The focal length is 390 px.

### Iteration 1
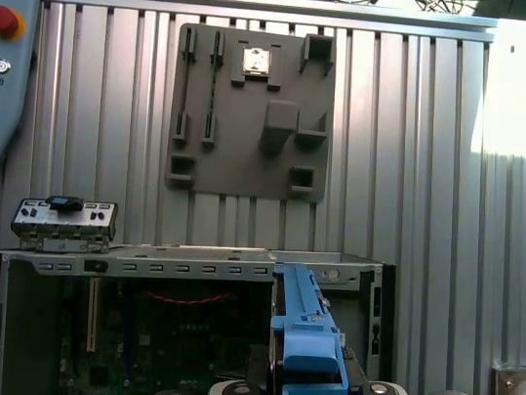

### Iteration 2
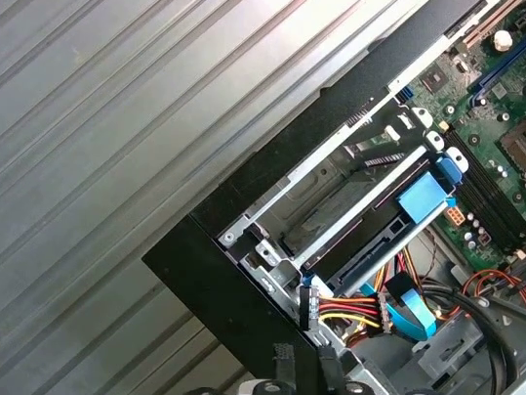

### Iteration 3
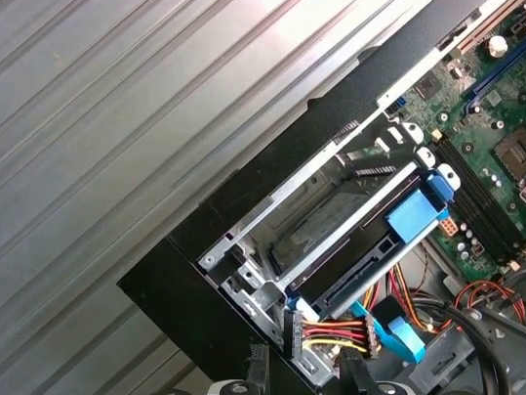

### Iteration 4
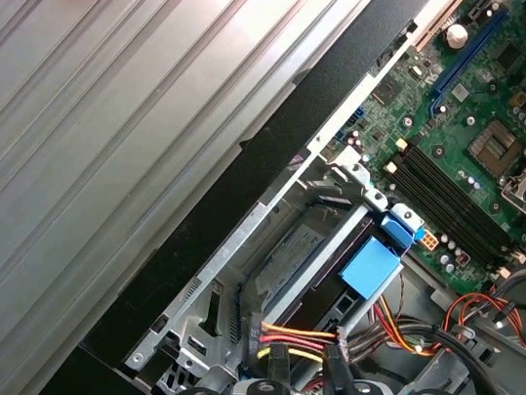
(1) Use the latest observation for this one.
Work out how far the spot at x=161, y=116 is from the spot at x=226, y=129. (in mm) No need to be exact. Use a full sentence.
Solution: Measured in 3D, the distance from the spot at x=161, y=116 to the spot at x=226, y=129 is 57 mm.

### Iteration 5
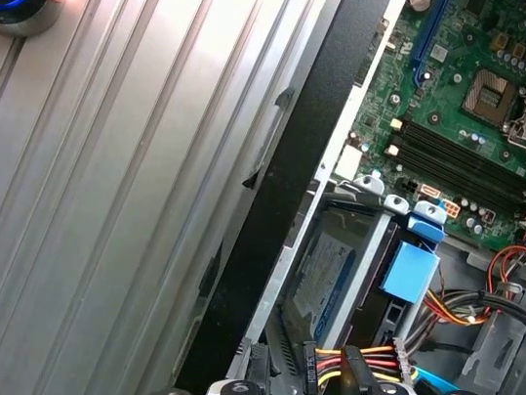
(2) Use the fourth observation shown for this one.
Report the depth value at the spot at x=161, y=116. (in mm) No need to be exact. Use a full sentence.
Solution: Measured from the camera, the spot at x=161, y=116 is 337 mm away.
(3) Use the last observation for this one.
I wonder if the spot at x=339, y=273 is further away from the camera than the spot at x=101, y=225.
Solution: no
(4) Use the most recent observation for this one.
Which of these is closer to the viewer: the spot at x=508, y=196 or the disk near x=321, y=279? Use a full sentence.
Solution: For the spot at x=508, y=196 versus the disk near x=321, y=279, closer to the camera is the disk near x=321, y=279.
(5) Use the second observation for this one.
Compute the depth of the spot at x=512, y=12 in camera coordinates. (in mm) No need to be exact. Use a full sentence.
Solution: Measured from the camera, the spot at x=512, y=12 is 370 mm away.
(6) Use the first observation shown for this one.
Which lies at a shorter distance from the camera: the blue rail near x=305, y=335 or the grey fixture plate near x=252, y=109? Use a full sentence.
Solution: Comparing the blue rail near x=305, y=335 and the grey fixture plate near x=252, y=109, the smaller distance from the camera belongs to the blue rail.
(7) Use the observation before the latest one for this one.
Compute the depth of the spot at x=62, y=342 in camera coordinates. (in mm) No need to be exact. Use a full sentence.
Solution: The depth of the spot at x=62, y=342 is 339 mm.
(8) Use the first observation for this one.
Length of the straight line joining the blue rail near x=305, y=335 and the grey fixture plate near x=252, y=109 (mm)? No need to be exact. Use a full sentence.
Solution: A straight line from the blue rail near x=305, y=335 to the grey fixture plate near x=252, y=109 would be 417 mm long.
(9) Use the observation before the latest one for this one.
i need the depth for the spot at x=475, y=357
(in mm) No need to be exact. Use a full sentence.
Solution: As far as I can tell, the spot at x=475, y=357 is 278 mm from the camera.
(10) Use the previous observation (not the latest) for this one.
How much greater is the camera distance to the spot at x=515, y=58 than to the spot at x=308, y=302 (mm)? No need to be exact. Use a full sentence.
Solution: Behind the spot at x=308, y=302, at a greater camera distance, sits the spot at x=515, y=58, by 140 mm.
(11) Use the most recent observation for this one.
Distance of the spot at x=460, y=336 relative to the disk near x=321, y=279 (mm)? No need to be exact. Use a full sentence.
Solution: Going straight from the disk near x=321, y=279 to the spot at x=460, y=336 covers 187 mm.
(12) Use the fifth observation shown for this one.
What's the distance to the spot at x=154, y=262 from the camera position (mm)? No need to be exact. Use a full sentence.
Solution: Relative to the camera, the spot at x=154, y=262 sits at a depth of 335 mm.
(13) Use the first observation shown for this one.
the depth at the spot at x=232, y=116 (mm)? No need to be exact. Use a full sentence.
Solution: The distance from the camera to the spot at x=232, y=116 is 507 mm.
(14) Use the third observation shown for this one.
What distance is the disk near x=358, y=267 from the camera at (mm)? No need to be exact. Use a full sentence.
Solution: The z-distance from the camera to the disk near x=358, y=267 is 222 mm.
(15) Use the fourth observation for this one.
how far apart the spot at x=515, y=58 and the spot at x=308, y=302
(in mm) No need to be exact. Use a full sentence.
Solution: The vector from the spot at x=515, y=58 to the spot at x=308, y=302 has a length of 300 mm.
